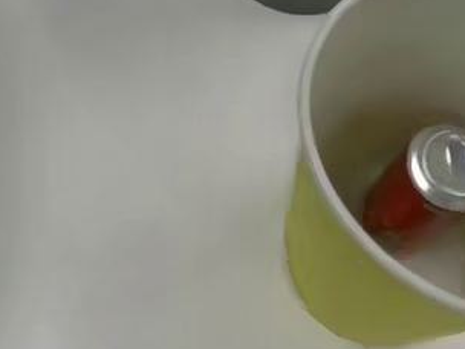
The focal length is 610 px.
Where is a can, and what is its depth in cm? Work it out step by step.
Pixel: (435, 178)
Endpoints: (396, 160), (455, 219)
Apparent span = √((455 − 396)² + (219 − 160)²) = 83 px
True span ≈ 6.3 cm
Distance = focal length × true span ÷ apparent span = 610 × 6.3 ÷ 83 = 46.3 cm
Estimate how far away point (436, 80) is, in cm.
42.1
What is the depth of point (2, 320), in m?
0.467
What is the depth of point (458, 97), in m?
0.431
